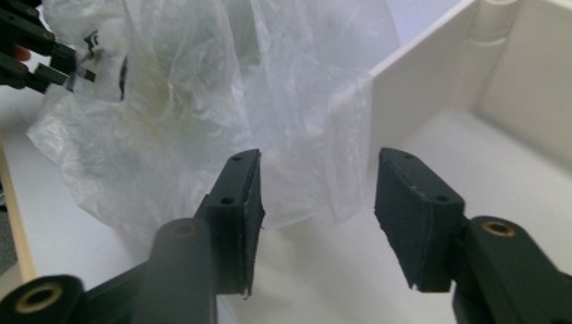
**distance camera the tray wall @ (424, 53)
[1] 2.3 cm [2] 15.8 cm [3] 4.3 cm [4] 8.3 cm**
2

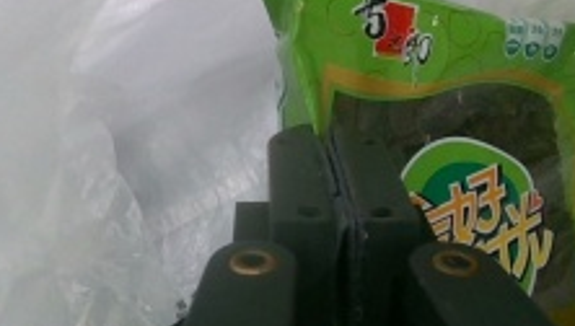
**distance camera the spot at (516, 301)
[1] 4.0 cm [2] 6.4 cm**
2

